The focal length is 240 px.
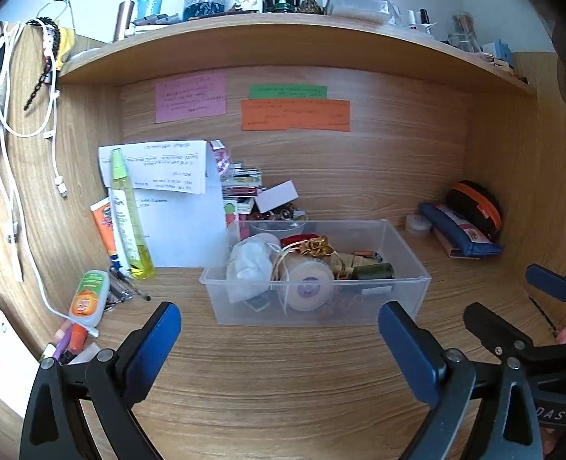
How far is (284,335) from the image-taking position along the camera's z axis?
267mm

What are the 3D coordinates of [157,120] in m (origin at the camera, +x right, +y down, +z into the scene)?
(-0.250, -0.220, 0.403)

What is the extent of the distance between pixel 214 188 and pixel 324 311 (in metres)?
0.227

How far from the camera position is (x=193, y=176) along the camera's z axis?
0.289m

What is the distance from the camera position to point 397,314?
9.2cm

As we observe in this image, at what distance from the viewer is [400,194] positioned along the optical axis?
50.0 cm

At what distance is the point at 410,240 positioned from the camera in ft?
1.537

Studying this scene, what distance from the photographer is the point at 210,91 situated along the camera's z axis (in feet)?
1.284

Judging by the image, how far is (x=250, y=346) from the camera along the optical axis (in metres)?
0.252

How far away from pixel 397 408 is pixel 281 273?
8.06 inches

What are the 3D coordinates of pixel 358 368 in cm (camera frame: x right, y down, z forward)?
(8.0, 14.6, 21.8)

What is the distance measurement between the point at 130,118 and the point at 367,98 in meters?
0.484

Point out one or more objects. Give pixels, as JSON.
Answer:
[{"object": "clear bin", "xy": [316, 296]}]

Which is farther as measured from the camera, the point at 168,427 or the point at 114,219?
the point at 114,219

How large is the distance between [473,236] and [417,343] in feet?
1.376

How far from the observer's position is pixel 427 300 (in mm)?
303

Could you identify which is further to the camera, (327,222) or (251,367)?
(327,222)

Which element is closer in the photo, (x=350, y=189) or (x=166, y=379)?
(x=166, y=379)
